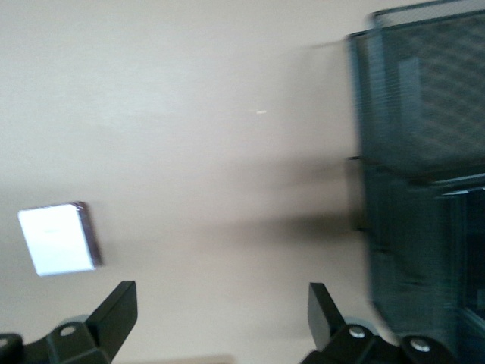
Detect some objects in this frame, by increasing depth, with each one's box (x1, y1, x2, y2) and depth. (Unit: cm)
dark mesh basket: [359, 0, 485, 175]; 32.9 cm
white box: [18, 202, 99, 276]; 36.2 cm

